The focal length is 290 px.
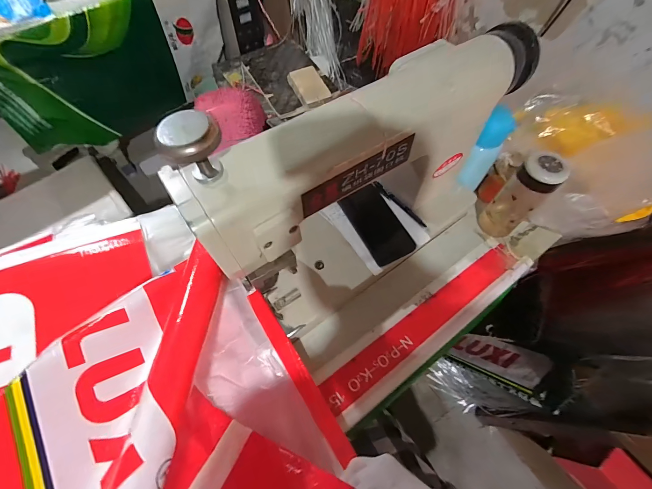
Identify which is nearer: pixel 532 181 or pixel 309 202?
pixel 309 202

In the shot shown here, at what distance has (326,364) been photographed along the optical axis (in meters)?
0.473

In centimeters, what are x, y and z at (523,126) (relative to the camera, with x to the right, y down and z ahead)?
(38.2, -22.7, 56.6)

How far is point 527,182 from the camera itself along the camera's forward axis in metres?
0.451

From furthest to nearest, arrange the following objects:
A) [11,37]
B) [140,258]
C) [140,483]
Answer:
[11,37] → [140,258] → [140,483]

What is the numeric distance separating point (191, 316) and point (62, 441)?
160mm

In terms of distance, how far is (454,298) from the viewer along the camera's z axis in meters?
0.514

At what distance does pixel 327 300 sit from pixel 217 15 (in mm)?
1429

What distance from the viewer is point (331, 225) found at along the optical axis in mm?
524

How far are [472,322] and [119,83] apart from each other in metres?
1.599

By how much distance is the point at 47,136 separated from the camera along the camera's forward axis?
4.076ft

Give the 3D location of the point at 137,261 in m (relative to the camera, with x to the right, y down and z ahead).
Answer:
(-0.352, 0.032, 0.540)

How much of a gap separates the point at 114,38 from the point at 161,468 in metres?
1.467

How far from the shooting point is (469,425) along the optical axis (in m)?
0.984

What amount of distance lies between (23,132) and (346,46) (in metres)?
1.359

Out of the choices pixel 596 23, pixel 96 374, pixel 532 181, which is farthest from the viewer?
pixel 596 23

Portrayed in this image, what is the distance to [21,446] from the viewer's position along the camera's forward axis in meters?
0.271

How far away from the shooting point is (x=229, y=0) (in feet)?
3.972

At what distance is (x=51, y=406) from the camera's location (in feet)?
0.972

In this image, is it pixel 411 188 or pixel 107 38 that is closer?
pixel 411 188

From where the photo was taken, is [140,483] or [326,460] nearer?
[140,483]

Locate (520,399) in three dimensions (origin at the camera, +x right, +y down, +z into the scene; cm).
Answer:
(52.0, 41.7, 77.8)

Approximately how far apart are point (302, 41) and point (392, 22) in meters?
0.683
